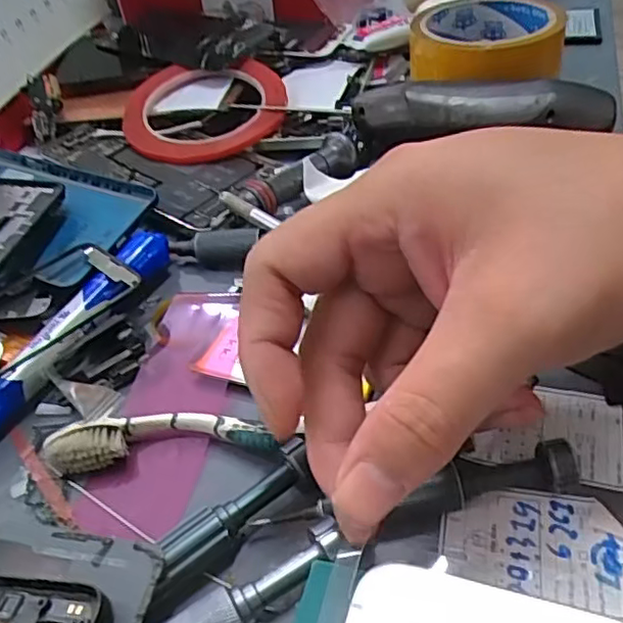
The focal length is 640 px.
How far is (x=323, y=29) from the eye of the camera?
47.7cm

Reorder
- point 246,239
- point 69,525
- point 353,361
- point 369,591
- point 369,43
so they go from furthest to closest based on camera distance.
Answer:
point 369,43
point 246,239
point 69,525
point 353,361
point 369,591

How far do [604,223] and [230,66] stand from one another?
13.49 inches

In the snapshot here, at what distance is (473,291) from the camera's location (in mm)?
161

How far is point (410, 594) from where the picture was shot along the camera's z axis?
0.556 ft

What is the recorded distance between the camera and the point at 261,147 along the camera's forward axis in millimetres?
402

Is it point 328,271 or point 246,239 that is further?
point 246,239

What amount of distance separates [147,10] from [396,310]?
0.501m

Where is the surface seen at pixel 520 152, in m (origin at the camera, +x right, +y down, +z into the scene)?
(0.056, -0.042, 0.171)

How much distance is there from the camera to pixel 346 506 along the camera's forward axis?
6.69 inches

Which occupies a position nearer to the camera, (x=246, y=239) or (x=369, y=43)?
(x=246, y=239)

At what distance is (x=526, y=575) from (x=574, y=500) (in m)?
0.032

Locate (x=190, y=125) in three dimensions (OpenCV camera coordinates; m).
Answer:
(-0.081, -0.124, 0.426)

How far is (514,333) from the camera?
152 mm

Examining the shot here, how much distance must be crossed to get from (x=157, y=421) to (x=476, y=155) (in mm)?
154

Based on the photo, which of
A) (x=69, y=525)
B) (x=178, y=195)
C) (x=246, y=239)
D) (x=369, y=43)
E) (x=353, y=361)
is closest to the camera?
(x=353, y=361)

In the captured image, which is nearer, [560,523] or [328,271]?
[328,271]

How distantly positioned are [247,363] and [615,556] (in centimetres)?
12.8

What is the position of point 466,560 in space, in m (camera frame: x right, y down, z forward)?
(0.049, 0.078, 0.201)

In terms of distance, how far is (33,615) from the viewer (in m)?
0.187

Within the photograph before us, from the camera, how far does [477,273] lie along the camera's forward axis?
162 millimetres

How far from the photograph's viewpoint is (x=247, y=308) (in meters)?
0.188
